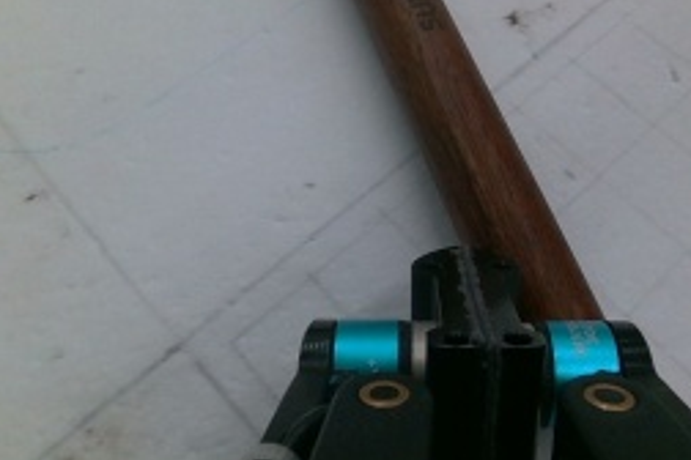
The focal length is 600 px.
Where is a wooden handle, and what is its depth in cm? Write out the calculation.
Pixel: (467, 135)
Opposite edges: (428, 151), (499, 114)
Size in pixels = √((499 - 428)² + (151 - 114)²) = 80 px
True size ≈ 1.3 cm
Distance = focal length · true size / size in pixels = 600 · 1.3 / 80 = 9.8 cm
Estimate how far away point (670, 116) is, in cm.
13.2
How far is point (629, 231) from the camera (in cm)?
12.2
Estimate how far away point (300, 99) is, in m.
0.13
